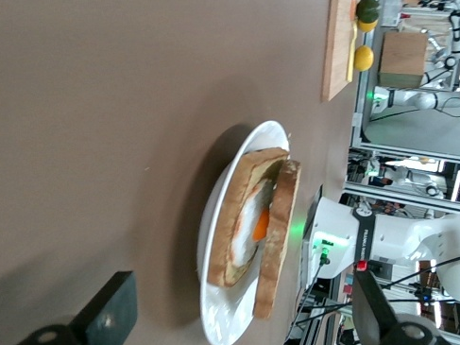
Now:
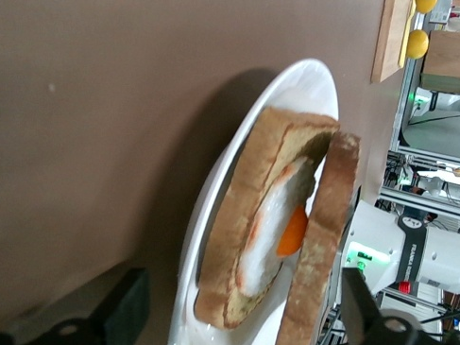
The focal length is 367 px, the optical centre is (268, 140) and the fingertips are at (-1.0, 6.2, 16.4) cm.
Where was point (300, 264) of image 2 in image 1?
[266, 243]
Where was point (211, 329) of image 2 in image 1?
[216, 287]
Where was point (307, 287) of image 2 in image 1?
[271, 256]
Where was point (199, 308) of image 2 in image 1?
[209, 274]
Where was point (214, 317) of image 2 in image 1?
[218, 279]
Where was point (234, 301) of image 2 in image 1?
[229, 269]
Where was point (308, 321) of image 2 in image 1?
[274, 276]
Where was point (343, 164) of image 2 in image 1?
[287, 183]
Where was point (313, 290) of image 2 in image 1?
[274, 257]
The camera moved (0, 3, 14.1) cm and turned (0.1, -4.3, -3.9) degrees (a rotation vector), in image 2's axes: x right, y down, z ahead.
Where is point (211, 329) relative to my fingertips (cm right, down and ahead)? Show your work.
In image 1: (216, 287)
Lens distortion: small
With the camera's turn undone = (216, 287) rotated by (-0.1, 4.3, 3.9) degrees = (234, 284)
Shift in y = 284 - 329 = -45 px
Pixels from centre = 284 - 140 = 144 px
Depth = (focal length * move down - pixels from centre * move ahead) / shift = (367 * 3 - 144 * 14.1) / (-45) = (1101 - 2030.4) / (-45) = -929.4 / (-45) = 20.7 cm
Right of the camera ≈ -3.3 cm
Down from the camera ≈ 10.8 cm
Offset = (right, down, depth) - fingertips = (-3.3, 10.8, 20.7) - (-1.0, 6.2, 16.4) = (-2.3, 4.6, 4.3) cm
Between the fingers? no
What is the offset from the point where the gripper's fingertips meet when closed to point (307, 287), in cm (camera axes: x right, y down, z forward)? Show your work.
In image 1: (271, 256)
Lens distortion: small
With the camera's turn undone = (271, 256) rotated by (-0.1, 4.3, 3.9) degrees = (291, 258)
Shift in y = 258 - 287 = -29 px
Pixels from centre = 258 - 140 = 118 px
Depth = (focal length * move down - pixels from centre * move ahead) / shift = (367 * 3 - 118 * 14.1) / (-29) = (1101 - 1663.8) / (-29) = -562.8 / (-29) = 19.4 cm
Right of the camera = (x - centre x) * depth / focal length = (307 - 268) * 19.4 / 367 = 2.1 cm
Down from the camera = (y - centre y) * depth / focal length = (287 - 140) * 19.4 / 367 = 7.8 cm
Offset = (right, down, depth) - fingertips = (2.1, 7.8, 19.4) - (-1.0, 6.2, 16.4) = (3.1, 1.6, 3.0) cm
Between the fingers? no
